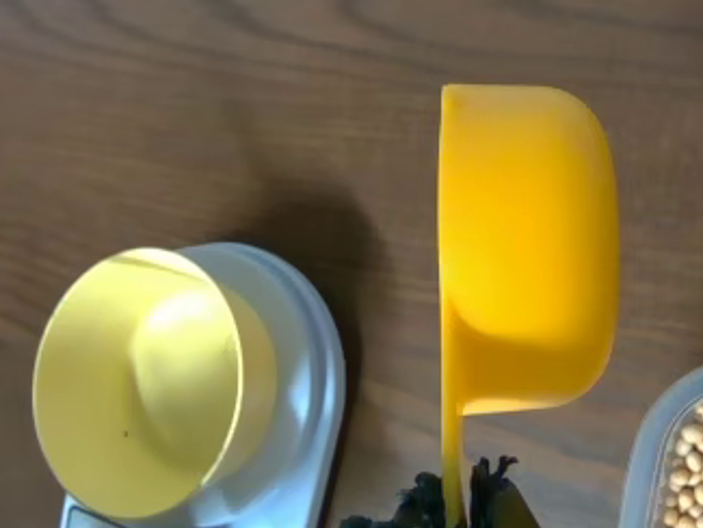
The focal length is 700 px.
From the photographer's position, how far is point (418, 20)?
384 millimetres

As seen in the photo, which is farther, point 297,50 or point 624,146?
point 297,50

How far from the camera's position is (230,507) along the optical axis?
13.35 inches

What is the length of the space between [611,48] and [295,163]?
180 mm

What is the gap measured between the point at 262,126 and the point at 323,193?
2.42 inches

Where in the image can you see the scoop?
(526, 247)

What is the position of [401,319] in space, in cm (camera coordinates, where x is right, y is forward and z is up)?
(2.6, 35.7, -2.8)

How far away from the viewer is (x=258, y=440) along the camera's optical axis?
320 mm

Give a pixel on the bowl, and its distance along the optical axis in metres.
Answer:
[146, 381], 0.369 metres

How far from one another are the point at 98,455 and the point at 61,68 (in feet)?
0.950

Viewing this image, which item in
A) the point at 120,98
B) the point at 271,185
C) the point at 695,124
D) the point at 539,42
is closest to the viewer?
the point at 695,124

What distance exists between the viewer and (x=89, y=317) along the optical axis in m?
0.357

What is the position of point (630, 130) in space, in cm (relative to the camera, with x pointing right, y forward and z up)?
(13.2, 32.0, 6.3)

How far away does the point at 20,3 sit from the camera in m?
0.546

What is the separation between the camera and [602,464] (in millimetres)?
298

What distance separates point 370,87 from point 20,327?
0.280 metres

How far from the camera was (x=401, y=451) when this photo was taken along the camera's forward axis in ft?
1.129

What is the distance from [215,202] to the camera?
1.400 ft

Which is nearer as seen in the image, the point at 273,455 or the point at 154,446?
the point at 273,455
